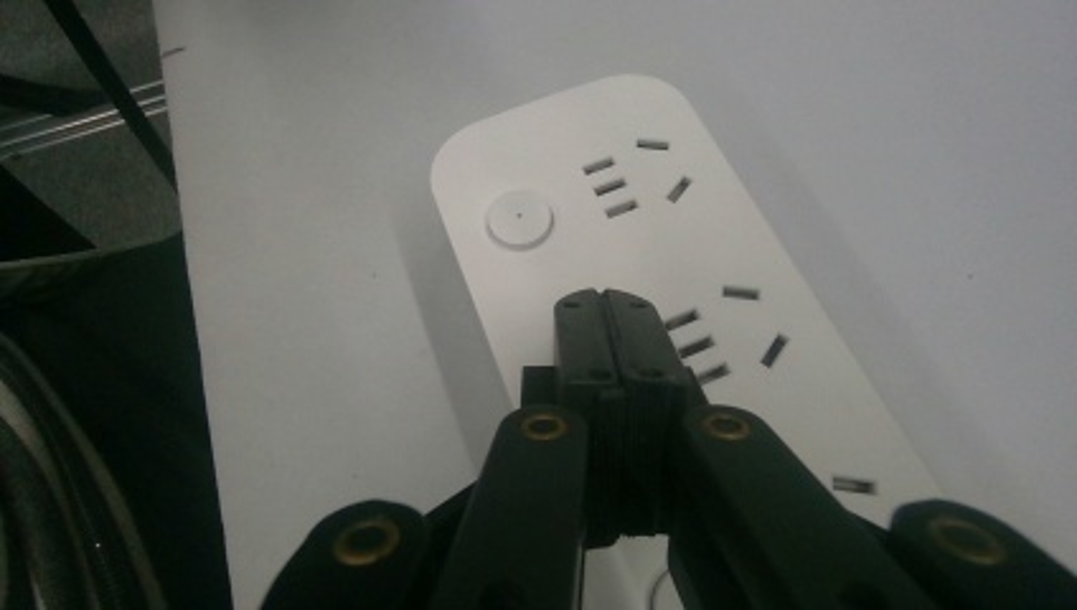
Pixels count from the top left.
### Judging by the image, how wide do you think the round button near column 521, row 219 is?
I'd put it at 1.5 centimeters.

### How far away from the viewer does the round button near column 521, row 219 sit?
Around 12.5 centimeters.

